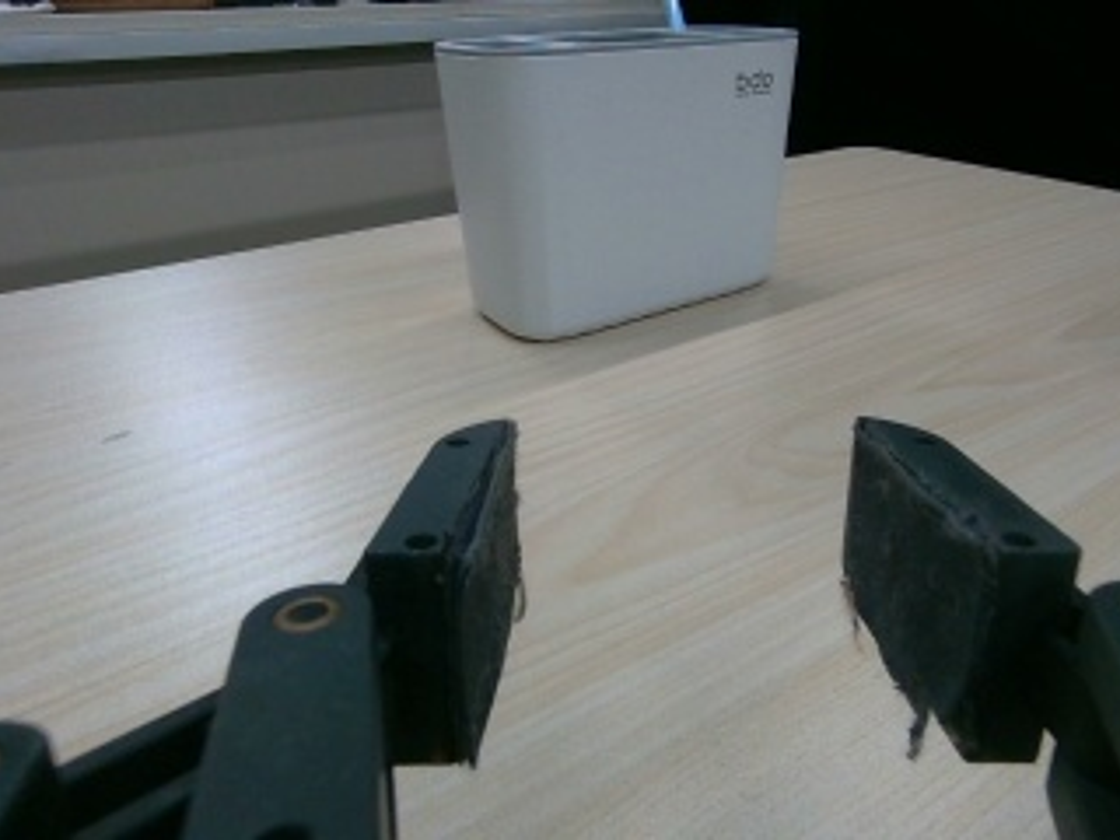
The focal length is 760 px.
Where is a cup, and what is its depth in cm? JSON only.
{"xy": [617, 169], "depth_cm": 29.3}
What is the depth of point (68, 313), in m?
0.357
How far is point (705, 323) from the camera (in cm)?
33.6
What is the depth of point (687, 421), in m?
0.262
